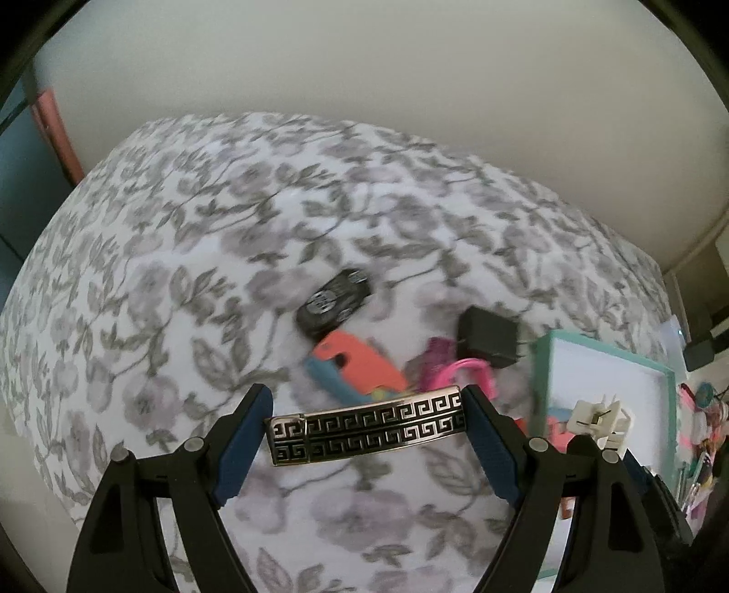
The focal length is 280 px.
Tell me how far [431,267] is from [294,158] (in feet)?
0.787

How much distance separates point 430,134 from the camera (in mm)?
391

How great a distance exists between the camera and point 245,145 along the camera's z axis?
1.142ft

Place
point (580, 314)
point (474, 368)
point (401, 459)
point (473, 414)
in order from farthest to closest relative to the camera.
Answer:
point (580, 314) > point (474, 368) > point (401, 459) > point (473, 414)

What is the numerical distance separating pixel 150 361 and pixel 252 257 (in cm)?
14.5

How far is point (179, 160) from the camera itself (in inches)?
13.16

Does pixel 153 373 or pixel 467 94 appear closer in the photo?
pixel 153 373

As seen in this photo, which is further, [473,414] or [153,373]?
[153,373]

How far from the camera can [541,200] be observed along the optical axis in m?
0.342

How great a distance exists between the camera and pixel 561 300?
0.265 m

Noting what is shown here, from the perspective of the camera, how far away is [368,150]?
34.8 centimetres

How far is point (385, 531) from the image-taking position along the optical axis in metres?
0.165

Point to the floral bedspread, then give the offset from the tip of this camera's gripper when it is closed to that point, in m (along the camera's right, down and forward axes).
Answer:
[192, 283], offset (-0.170, -0.065, 0.109)

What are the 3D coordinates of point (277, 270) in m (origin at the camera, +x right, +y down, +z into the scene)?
(-0.081, -0.041, 0.253)

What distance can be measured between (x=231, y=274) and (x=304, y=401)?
0.139m

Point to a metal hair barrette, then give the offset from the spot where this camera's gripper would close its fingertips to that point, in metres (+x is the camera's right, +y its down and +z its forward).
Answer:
[369,425], offset (0.003, 0.008, -0.028)

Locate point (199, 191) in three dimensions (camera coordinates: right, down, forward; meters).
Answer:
(-0.217, -0.162, 0.300)

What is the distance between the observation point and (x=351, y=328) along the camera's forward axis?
23.5cm

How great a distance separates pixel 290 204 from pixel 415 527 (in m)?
0.335
